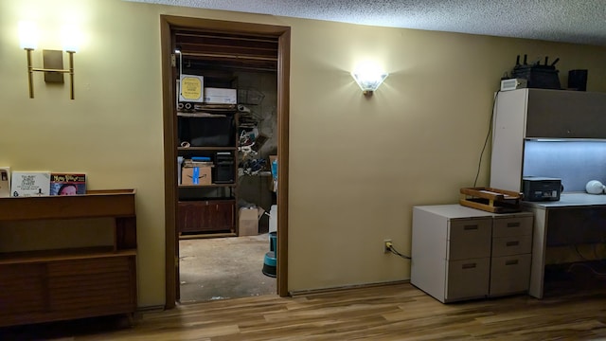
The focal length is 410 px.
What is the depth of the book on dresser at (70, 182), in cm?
272.9
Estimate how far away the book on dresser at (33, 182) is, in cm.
264.1
